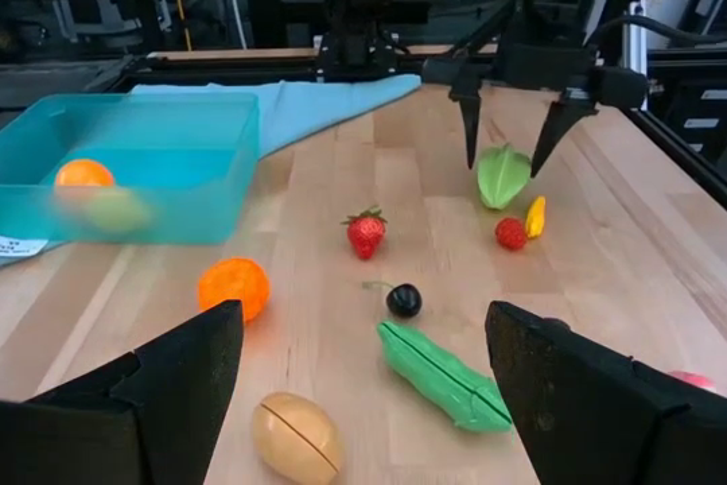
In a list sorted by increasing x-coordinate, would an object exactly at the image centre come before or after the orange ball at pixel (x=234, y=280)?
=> after
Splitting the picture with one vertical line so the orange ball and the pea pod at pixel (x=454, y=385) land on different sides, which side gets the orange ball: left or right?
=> left
